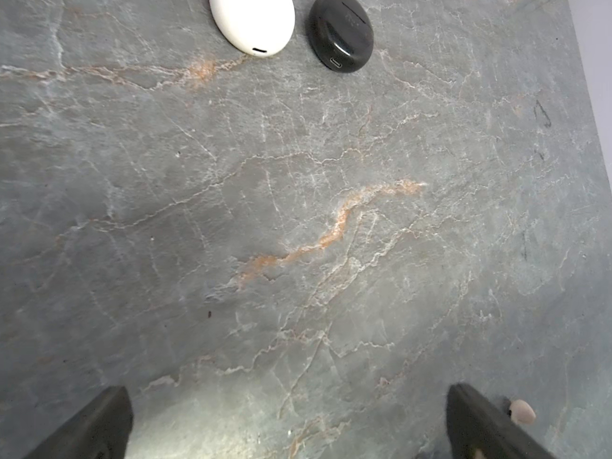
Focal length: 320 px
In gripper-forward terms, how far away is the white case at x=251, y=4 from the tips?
About 13.7 centimetres.
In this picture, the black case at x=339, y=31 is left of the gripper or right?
Right.
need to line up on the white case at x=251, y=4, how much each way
1.3 centimetres to the left, 10.9 centimetres up.
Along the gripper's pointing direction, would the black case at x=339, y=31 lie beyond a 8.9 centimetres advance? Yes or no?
Yes.
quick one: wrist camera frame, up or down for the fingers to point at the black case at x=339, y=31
Up.
